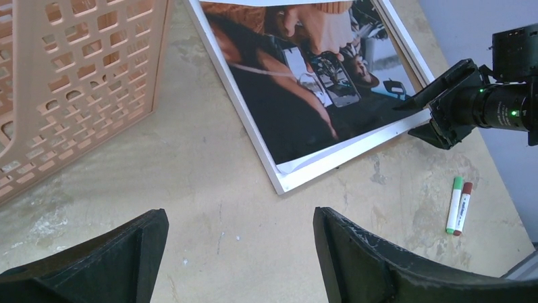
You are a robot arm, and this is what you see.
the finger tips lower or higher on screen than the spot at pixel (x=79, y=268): higher
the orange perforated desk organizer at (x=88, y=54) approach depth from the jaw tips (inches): 4.7
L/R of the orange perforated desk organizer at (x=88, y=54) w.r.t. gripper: left
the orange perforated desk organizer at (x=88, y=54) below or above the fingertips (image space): above
